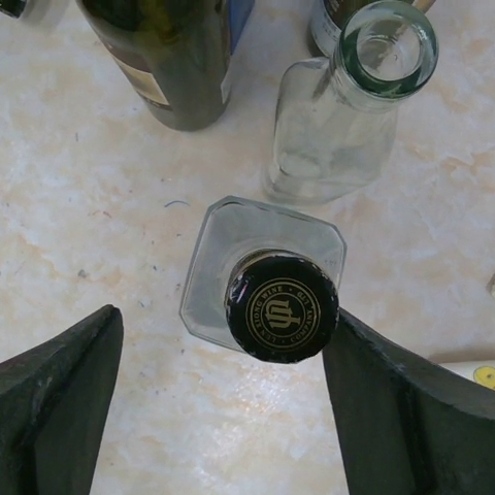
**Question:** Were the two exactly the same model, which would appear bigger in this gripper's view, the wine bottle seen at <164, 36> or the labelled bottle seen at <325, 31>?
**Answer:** the wine bottle

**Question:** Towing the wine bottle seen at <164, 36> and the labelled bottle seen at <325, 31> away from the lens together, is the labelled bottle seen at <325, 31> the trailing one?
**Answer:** no

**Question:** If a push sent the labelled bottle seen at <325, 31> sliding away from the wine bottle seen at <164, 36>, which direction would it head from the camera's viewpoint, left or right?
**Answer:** right

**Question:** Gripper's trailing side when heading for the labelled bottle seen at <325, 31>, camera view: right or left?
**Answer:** left

